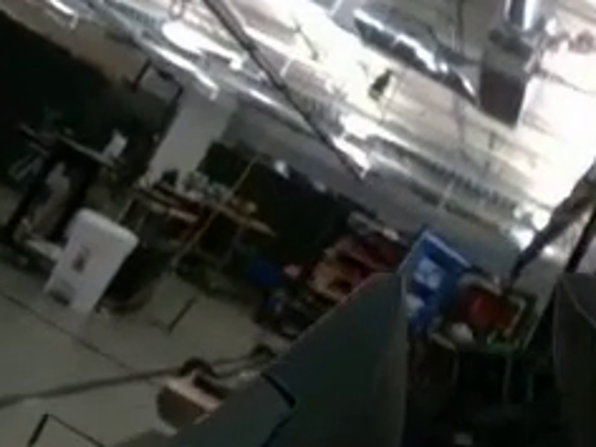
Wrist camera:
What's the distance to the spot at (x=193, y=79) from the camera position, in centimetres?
569.8
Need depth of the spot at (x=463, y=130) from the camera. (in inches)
209.1
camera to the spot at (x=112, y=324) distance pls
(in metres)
5.263
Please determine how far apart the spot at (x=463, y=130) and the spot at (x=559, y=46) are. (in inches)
44.3
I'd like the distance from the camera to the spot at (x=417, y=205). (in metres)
5.374
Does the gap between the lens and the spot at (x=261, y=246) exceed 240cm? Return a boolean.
True
